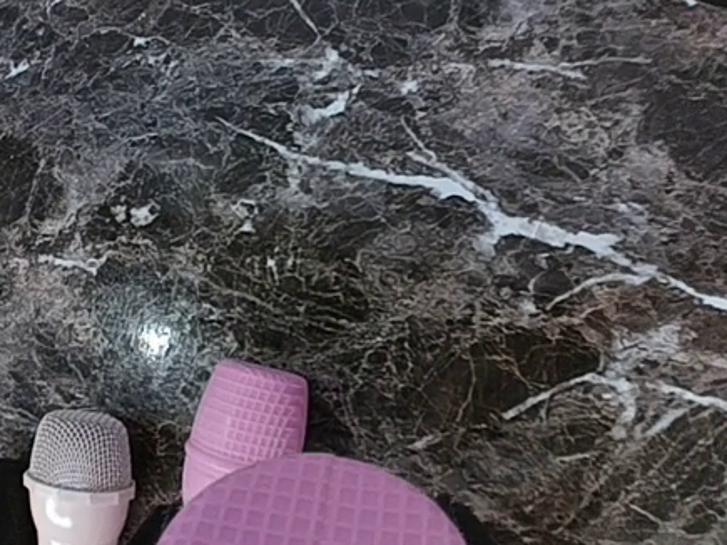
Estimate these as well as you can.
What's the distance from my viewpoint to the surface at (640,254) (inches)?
9.0 inches
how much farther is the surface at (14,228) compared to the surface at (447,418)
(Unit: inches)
2.1 inches
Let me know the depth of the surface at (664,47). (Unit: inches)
9.7 inches
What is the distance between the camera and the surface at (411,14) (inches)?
10.7 inches
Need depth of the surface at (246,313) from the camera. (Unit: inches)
9.8 inches
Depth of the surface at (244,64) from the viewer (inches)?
11.0 inches
